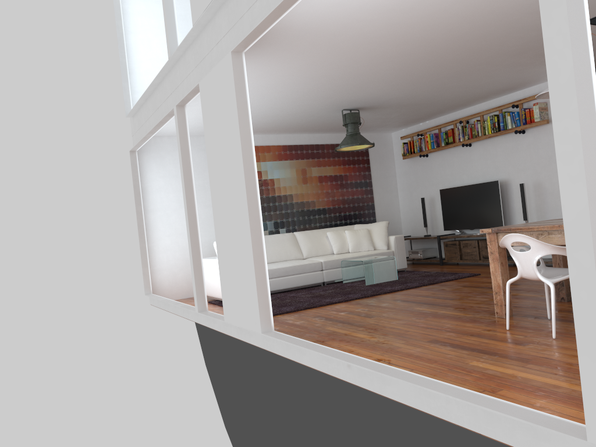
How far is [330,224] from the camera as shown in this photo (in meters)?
9.21

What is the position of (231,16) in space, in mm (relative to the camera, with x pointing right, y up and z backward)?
(-508, 1596, -3970)

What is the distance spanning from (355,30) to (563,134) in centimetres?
309

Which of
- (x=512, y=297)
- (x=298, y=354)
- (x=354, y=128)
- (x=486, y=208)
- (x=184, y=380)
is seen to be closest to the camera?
(x=298, y=354)

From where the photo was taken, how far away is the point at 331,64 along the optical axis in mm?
5218

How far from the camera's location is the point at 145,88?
25.6 feet

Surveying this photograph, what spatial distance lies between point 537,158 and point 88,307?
7.13m

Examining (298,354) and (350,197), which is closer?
(298,354)

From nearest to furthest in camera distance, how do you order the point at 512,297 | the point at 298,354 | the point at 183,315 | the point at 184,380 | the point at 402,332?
the point at 298,354, the point at 402,332, the point at 512,297, the point at 183,315, the point at 184,380

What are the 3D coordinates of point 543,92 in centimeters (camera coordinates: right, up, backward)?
(190, 101, -399)

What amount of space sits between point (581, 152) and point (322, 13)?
2827 mm

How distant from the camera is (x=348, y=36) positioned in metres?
4.47

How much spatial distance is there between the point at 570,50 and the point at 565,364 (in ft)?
6.55

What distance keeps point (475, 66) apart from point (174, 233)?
481 centimetres

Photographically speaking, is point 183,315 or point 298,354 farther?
point 183,315

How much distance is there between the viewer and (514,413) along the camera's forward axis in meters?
1.87

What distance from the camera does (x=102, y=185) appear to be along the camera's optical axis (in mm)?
8868

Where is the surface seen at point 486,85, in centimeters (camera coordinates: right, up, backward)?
(250, 183, -685)

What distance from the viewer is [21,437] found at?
652cm

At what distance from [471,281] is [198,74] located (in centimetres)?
409

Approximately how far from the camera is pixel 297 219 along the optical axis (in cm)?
890

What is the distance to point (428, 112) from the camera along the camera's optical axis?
8.26 metres

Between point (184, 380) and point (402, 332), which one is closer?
point (402, 332)
